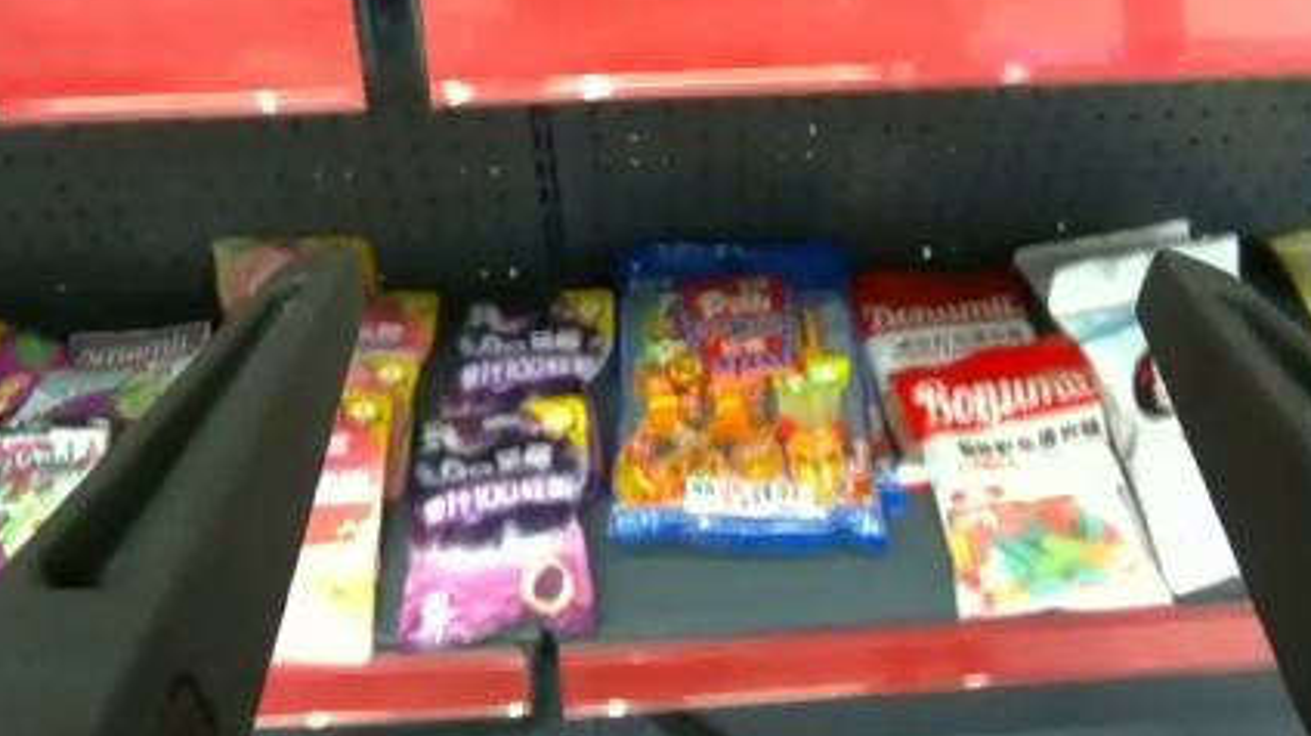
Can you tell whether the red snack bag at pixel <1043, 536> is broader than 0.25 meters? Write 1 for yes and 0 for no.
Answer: 0
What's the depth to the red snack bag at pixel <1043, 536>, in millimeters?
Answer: 586 millimeters from the camera.
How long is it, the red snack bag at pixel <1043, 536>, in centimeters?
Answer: Around 16 centimeters, longest side.
